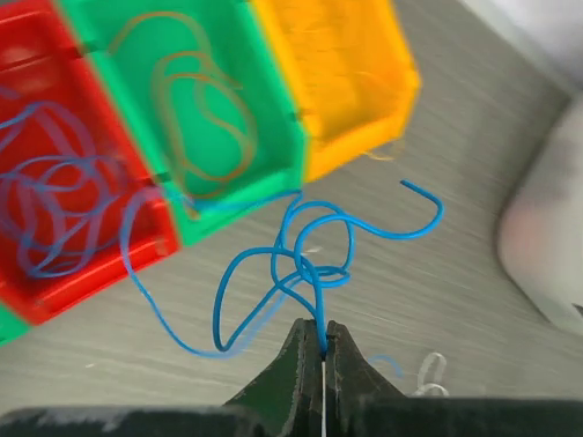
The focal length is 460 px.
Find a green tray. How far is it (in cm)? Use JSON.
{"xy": [242, 54], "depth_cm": 35.4}
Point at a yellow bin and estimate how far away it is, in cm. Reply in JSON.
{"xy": [345, 60], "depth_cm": 43.8}
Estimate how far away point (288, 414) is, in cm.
7.5
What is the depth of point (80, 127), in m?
0.344
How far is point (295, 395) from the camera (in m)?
0.085
